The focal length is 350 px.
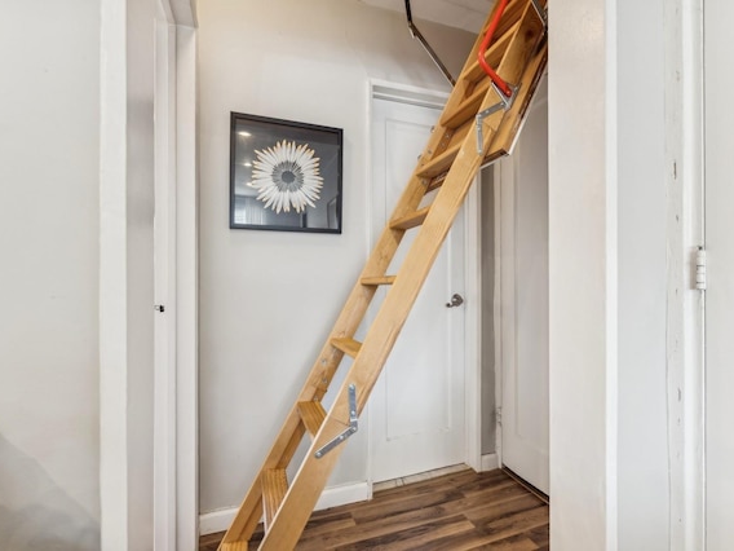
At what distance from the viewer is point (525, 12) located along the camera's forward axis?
108 centimetres

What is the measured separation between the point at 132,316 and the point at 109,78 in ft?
1.23

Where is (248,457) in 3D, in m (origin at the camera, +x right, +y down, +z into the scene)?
(-0.53, 0.82, 1.60)

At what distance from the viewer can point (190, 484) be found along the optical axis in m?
1.39

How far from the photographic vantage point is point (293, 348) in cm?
167

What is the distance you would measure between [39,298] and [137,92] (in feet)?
1.21

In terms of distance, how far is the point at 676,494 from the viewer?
2.63 ft

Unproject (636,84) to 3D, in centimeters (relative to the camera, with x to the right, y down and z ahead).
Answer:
(64, -45, 82)

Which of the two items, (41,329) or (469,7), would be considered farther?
(469,7)

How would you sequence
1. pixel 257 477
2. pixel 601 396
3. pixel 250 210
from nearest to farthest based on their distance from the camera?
pixel 601 396 → pixel 257 477 → pixel 250 210

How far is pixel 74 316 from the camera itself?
0.56 meters

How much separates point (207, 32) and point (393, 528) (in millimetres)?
2306

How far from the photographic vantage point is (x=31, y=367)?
0.55 metres

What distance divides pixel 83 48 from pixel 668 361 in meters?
1.31

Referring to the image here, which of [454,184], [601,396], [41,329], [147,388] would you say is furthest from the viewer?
[454,184]

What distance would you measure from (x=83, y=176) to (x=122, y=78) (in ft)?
0.54

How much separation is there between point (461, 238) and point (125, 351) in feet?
5.75

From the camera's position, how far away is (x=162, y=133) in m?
1.30

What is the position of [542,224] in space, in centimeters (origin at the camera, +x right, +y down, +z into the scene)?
(90, -26, 178)

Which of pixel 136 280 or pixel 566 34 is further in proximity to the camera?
pixel 566 34

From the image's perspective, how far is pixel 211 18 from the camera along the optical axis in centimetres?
154

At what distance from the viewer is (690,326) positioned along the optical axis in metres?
0.79
